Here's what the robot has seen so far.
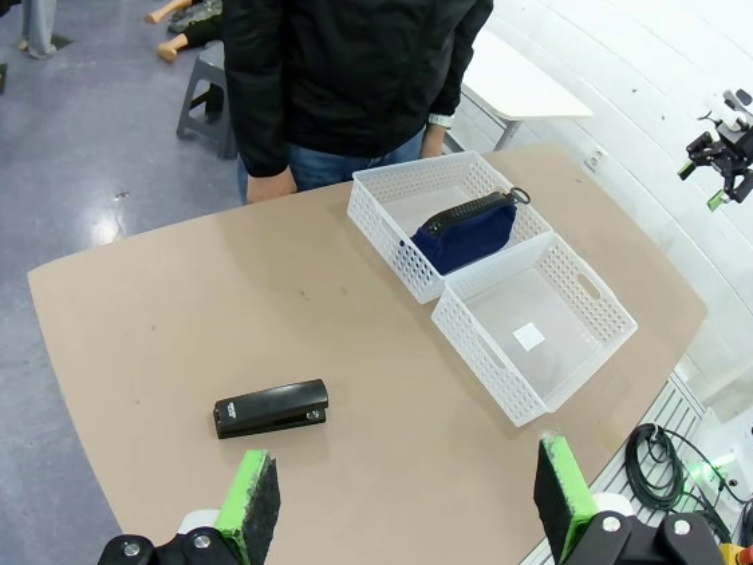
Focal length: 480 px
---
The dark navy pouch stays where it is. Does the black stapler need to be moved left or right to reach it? right
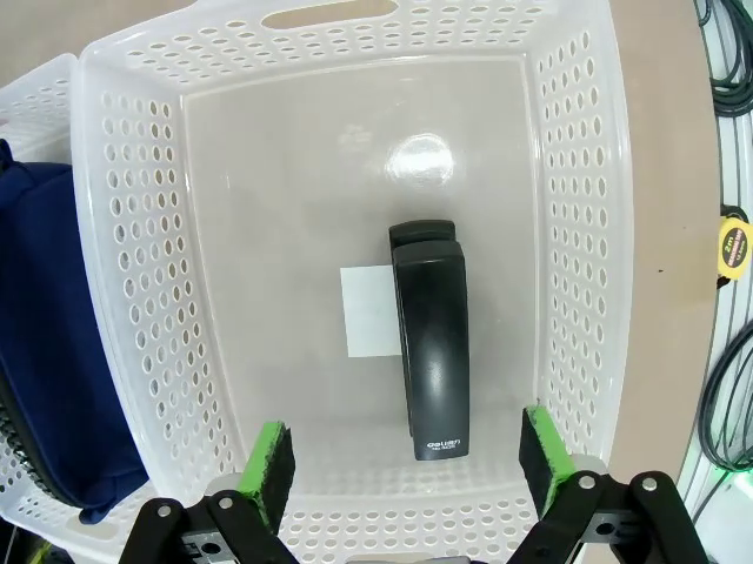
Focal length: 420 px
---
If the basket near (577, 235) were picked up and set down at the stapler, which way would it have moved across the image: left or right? left
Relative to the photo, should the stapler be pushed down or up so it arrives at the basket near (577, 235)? up
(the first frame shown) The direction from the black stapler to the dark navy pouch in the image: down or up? up
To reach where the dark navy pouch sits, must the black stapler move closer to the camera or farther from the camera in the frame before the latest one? farther
